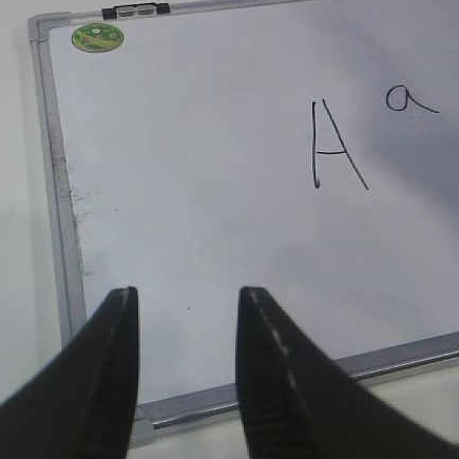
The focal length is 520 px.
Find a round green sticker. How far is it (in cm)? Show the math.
Location: (95, 37)
Edge pixels: (72, 37), (122, 37)
Size in the image = 122 - 72 = 50 px
Actual size ≈ 5.3 cm
Depth = focal length × actual size / size in the image = 520 × 5.3 / 50 = 55.1 cm
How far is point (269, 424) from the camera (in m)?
0.086
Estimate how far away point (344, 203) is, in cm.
40.8
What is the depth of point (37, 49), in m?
0.532
